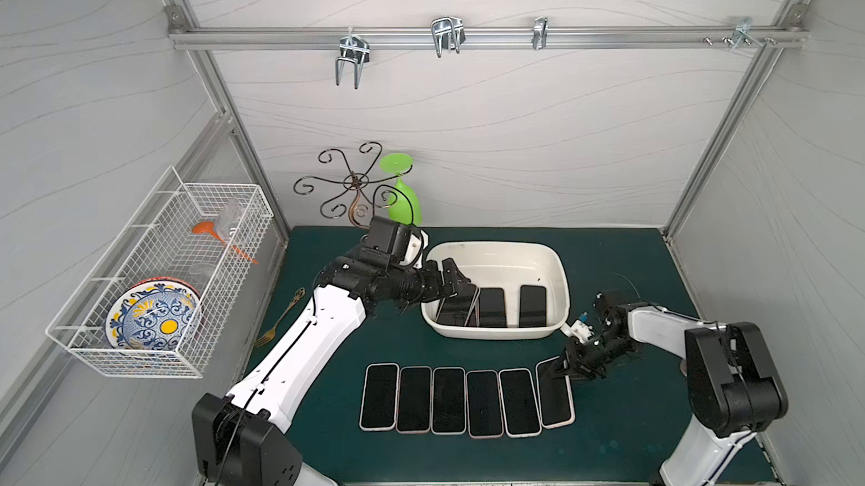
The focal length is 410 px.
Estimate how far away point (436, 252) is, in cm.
109.1
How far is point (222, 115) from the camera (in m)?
0.937
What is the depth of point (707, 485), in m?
0.625
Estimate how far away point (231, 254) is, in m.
0.678
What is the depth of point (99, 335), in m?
0.589
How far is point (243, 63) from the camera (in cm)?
88.1
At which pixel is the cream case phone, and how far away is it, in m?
(517, 392), 0.904 m
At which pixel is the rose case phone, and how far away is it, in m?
(415, 385), 0.920 m
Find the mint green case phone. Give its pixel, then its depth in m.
(448, 401), 0.890 m
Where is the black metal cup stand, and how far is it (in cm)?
(331, 208), 82.7 cm
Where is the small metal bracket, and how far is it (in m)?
(539, 40), 0.796 m
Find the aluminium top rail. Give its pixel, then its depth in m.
(179, 33), 0.779 m
